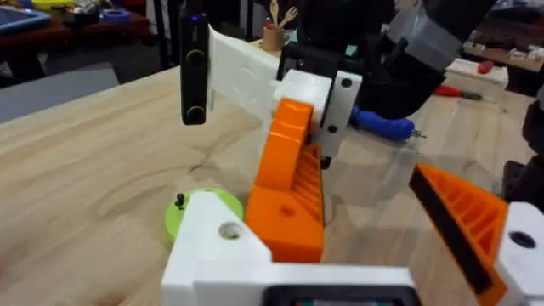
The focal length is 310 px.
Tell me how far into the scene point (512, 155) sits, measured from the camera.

54.5 cm

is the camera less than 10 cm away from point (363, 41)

no

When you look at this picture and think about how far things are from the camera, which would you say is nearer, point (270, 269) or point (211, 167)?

point (270, 269)

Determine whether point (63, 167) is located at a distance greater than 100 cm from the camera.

no

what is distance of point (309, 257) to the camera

9.0 cm

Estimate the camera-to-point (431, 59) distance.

29.4 cm

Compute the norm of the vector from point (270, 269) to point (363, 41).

27.9 cm

